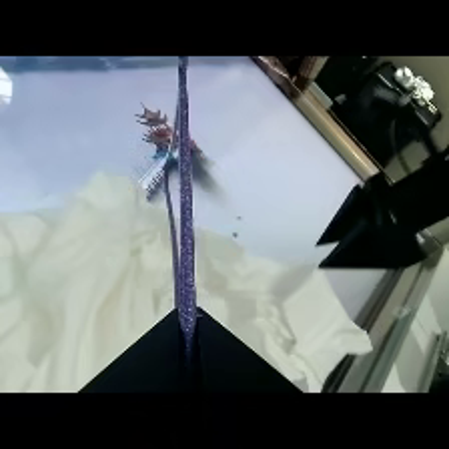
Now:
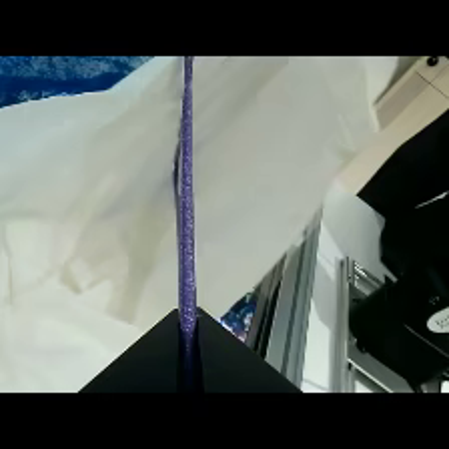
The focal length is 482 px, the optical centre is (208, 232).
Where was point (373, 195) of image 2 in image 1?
out of view
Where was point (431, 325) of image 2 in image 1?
out of view
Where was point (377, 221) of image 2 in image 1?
out of view
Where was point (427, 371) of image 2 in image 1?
out of view
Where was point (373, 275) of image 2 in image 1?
out of view
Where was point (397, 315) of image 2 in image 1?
out of view
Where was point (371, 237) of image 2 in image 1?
out of view
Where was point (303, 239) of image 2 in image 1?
[402, 304]
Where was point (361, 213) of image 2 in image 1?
out of view
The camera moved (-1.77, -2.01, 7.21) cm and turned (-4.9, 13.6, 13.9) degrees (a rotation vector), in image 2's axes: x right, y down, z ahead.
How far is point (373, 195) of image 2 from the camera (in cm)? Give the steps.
Match in image 1: out of view, so can't triangulate
Depth by eye ≈ 106.0 cm
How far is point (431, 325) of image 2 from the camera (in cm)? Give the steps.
Match in image 1: out of view, so can't triangulate
Depth by eye ≈ 60.4 cm
